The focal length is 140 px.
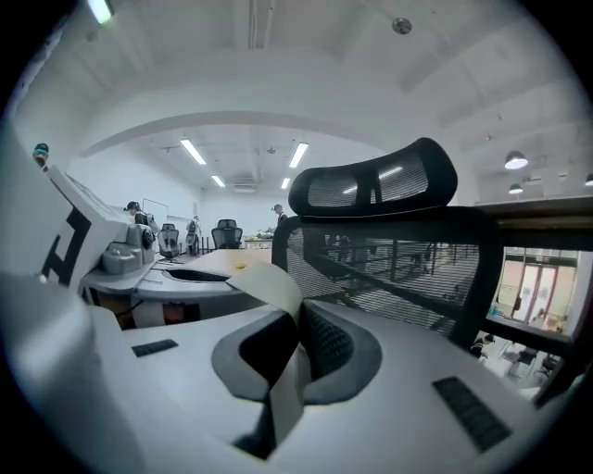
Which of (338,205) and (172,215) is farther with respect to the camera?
(172,215)

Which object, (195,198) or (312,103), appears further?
(195,198)

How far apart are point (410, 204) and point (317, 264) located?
239 mm

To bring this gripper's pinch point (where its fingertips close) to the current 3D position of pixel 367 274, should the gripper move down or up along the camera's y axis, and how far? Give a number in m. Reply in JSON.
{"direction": "down", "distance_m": 0.030}

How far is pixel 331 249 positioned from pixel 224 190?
5.596 m

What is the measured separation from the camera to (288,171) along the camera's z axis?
4.964 m

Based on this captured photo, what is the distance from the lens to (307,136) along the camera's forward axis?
315.3cm

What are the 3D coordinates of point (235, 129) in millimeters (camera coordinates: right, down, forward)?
(-1475, -2391, 2627)

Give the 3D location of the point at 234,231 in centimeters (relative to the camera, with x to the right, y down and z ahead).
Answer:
(-109.8, -1.0, 223.9)

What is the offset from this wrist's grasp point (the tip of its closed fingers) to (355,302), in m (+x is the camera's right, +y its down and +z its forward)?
(0.123, 0.092, 0.155)

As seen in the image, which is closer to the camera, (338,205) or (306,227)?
(338,205)

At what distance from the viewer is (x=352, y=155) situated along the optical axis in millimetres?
3890

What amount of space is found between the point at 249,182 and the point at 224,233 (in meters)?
3.438

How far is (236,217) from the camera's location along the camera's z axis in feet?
16.137

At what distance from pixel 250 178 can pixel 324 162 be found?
109.38 inches

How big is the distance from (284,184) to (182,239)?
433.4cm

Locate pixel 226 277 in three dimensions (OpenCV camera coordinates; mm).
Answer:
(-78, 48, 135)

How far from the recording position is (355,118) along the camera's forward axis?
4.504 feet

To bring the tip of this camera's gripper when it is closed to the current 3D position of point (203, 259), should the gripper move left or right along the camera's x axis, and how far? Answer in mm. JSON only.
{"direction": "left", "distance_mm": 690}

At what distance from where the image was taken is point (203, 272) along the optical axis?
0.127 metres

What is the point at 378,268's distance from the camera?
240mm

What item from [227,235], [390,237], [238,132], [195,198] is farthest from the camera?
[195,198]

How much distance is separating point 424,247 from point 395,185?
13.0cm

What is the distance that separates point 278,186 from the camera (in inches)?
205.44

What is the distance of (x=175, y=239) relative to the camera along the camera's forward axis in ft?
9.070

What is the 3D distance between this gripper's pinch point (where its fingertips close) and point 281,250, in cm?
30.9

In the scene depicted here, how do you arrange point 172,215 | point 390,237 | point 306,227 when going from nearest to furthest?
point 390,237 → point 306,227 → point 172,215
